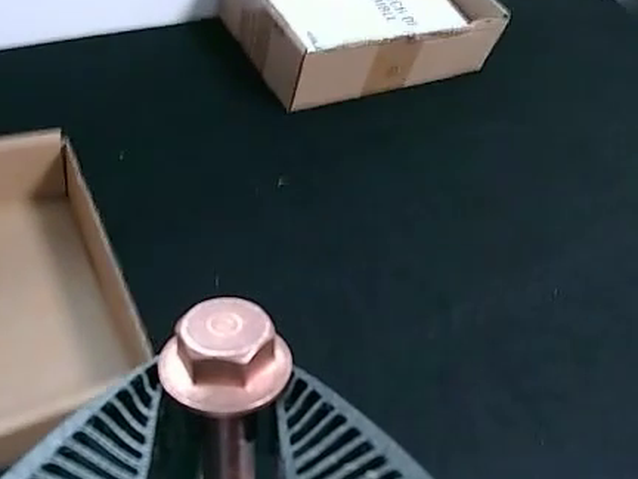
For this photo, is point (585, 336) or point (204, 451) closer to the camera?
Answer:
point (204, 451)
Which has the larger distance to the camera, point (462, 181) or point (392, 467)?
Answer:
point (462, 181)
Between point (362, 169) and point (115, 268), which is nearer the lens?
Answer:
point (115, 268)
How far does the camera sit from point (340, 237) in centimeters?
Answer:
44.6 cm
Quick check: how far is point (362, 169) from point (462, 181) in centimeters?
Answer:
7.7 cm
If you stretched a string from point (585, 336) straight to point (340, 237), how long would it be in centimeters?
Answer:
16.9 cm
